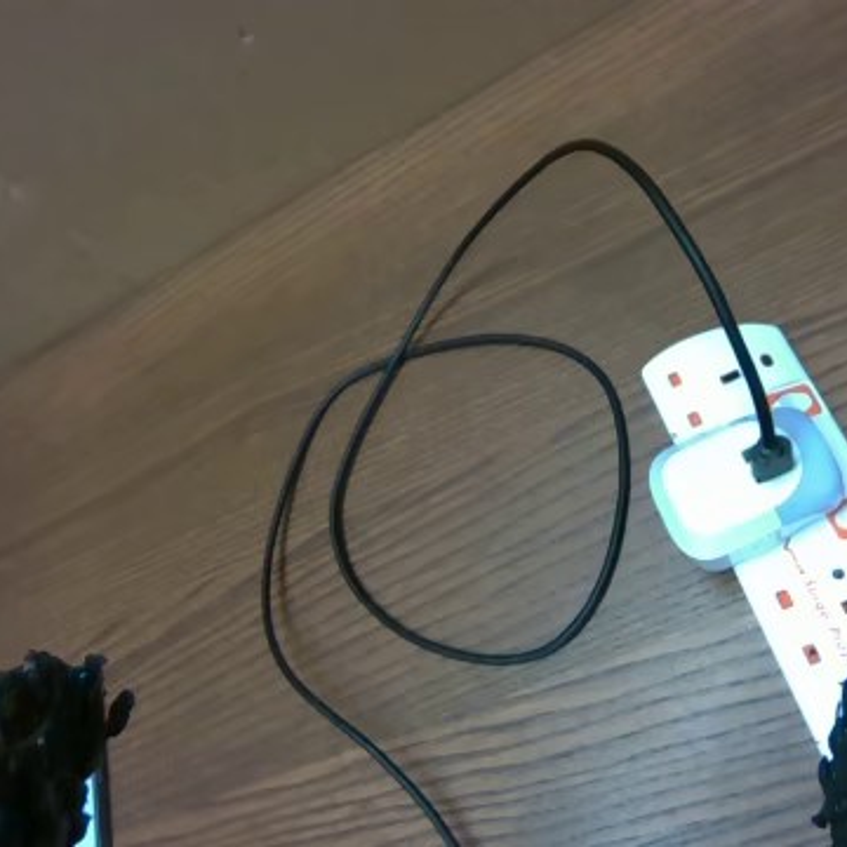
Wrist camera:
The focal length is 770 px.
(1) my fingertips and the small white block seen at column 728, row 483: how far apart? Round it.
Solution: Approximately 22 cm.
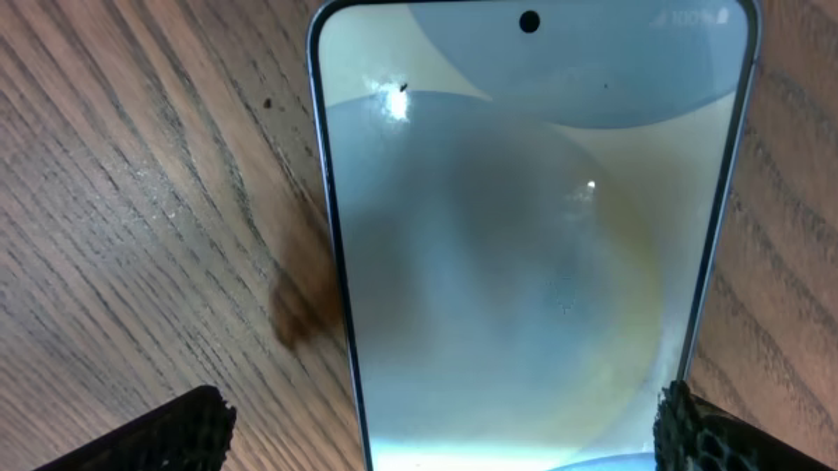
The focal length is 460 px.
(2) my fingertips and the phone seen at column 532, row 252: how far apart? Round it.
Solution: Approximately 4 cm.
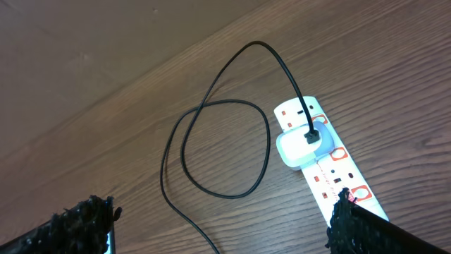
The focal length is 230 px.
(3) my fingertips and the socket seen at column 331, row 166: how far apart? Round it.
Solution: Approximately 25 cm.
